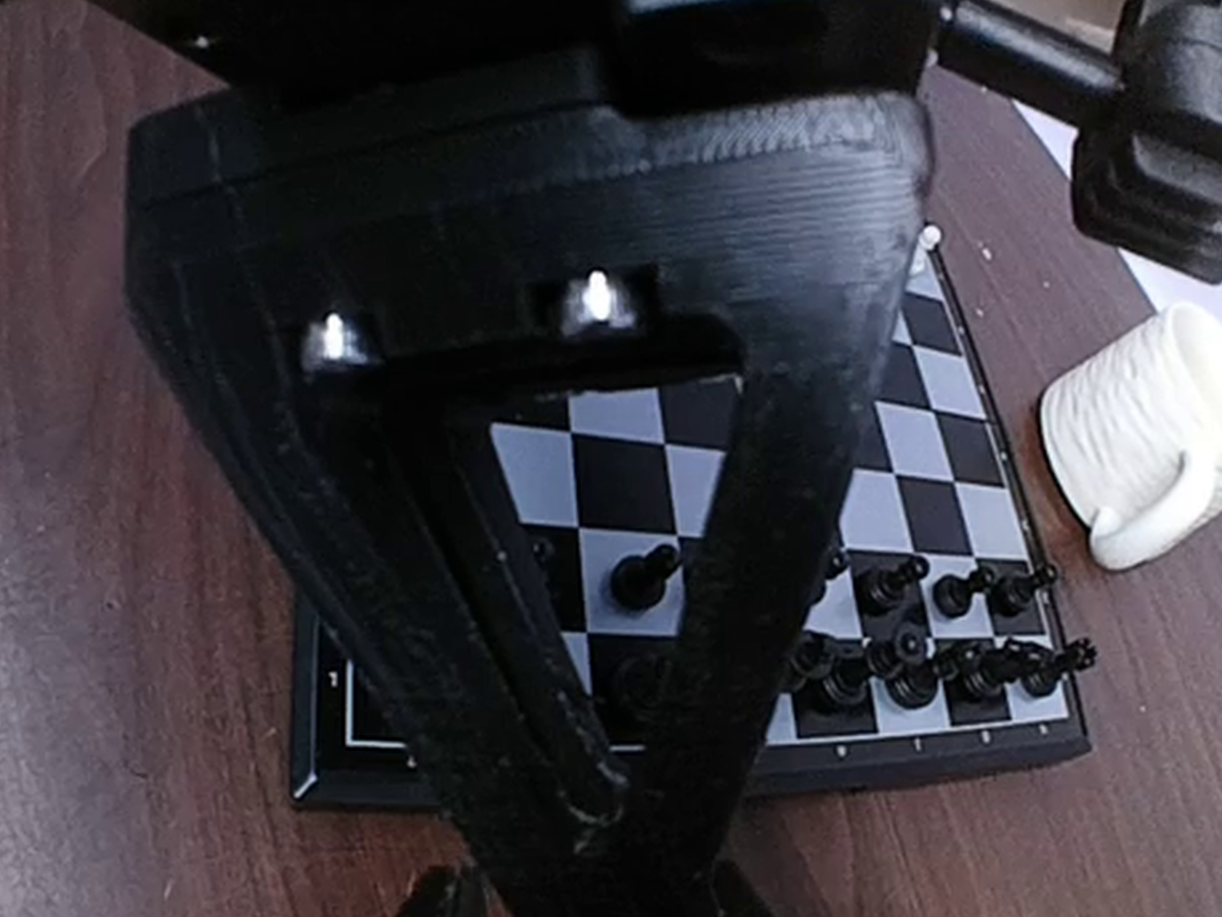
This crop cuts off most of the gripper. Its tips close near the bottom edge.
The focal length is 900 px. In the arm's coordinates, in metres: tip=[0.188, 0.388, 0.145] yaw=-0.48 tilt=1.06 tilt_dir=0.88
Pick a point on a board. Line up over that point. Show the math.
Board: at (612, 471)
Spot straight below the gripper: (582, 906)
Error right in the picture ≈ 0.053 m
Error up in the picture ≈ 0.135 m
Picture right, in the arm's axes = (cos(yaw), sin(yaw)) = (cos(-0.48), sin(-0.48)) = (0.887, -0.462)
Picture up, in the arm's axes = (-sin(yaw), cos(yaw)) = (0.462, 0.887)
Move = error right × picture right + error up × picture up = 0.053 × (0.887, -0.462) + 0.135 × (0.462, 0.887) = (0.109, 0.095) m
New position = tip + move = (0.188, 0.388) + (0.109, 0.095) = (0.297, 0.483) m
Distance to move = √(0.109² + 0.095²) = 0.145 m
Lined up before the move (within 0.02 m)? 0.145 ≥ 0.02, so no
